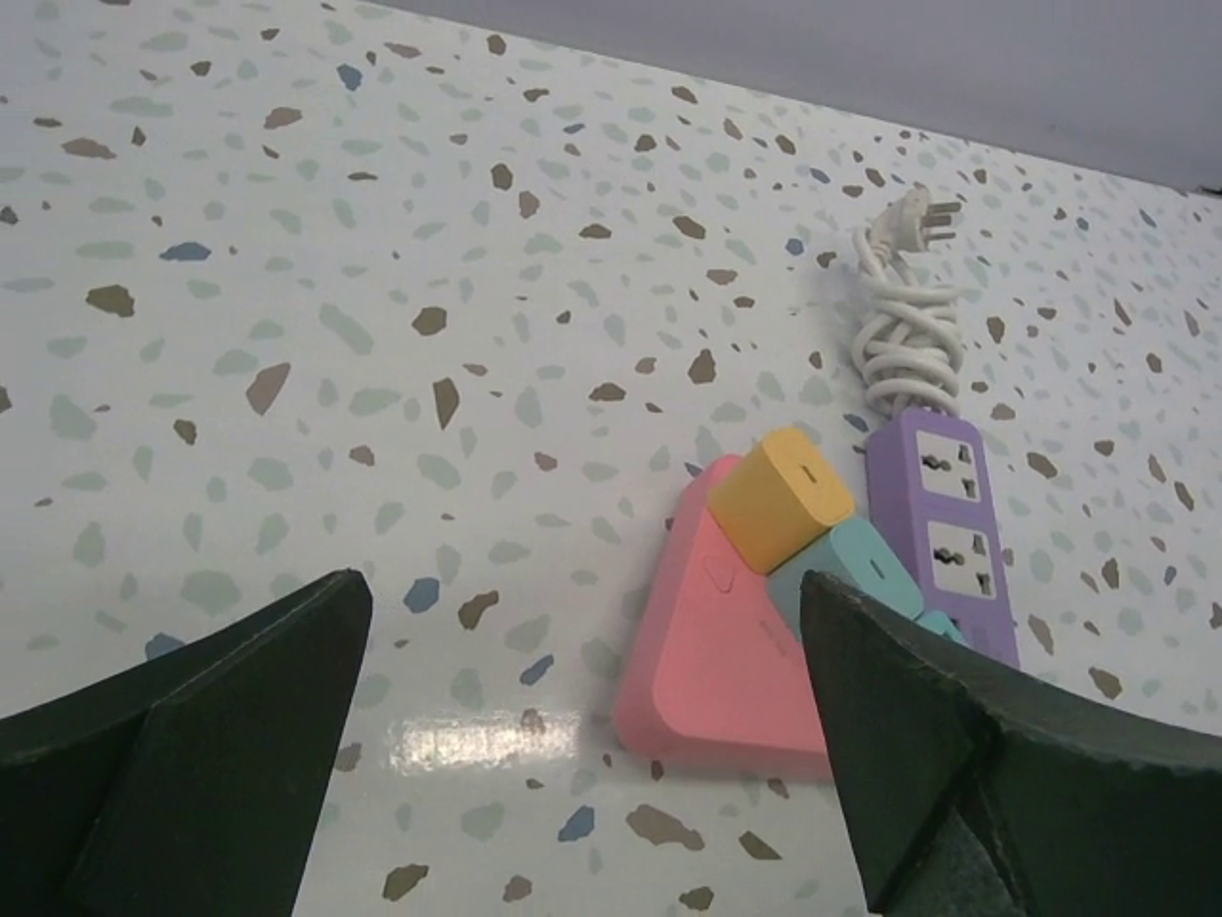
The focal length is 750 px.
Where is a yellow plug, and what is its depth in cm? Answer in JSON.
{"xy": [783, 495], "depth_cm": 27.7}
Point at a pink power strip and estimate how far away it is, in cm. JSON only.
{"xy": [715, 696], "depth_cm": 26.1}
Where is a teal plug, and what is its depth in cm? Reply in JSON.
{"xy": [850, 553], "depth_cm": 27.0}
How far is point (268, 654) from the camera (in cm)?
10.5
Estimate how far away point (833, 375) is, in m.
0.42
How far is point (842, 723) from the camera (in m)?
0.12
